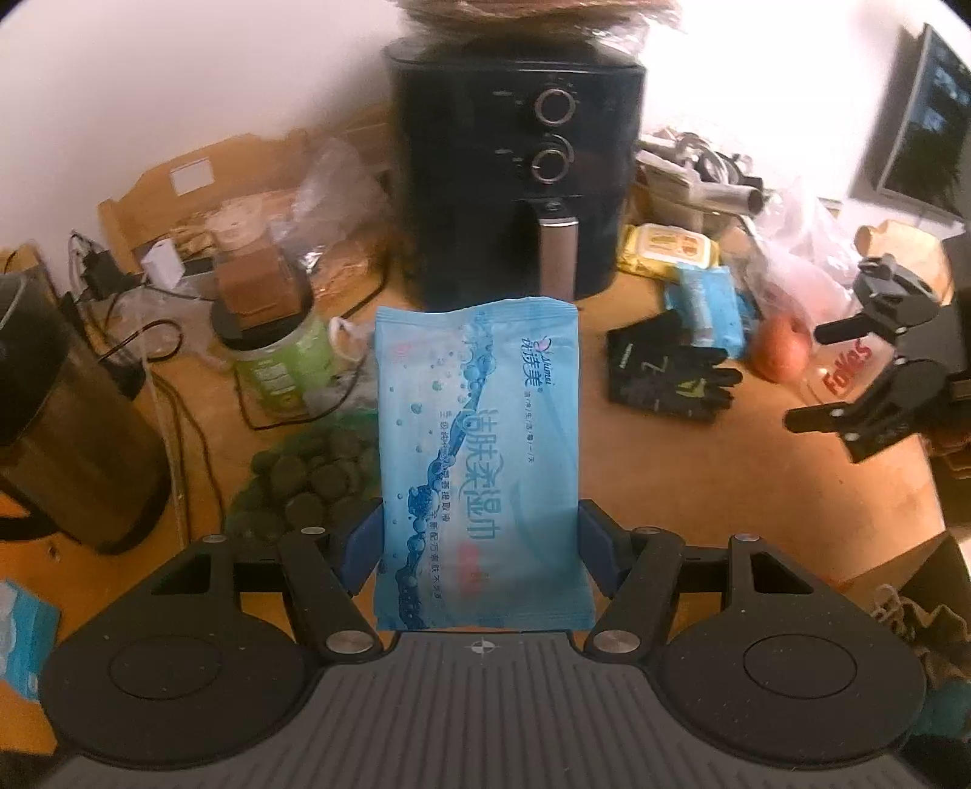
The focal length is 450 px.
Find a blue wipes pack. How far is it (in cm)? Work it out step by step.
Pixel: (480, 398)
Edges: (380, 465), (577, 463)
Size in the image = sqrt((577 - 380)**2 + (465 - 463)**2) = 197 px
Physical size ~ 6.1 cm
Depth = focal length * physical size / size in the image = 450 * 6.1 / 197 = 13.9 cm
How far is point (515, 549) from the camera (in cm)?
12.8
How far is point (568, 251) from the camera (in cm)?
35.0
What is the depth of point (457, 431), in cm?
13.8
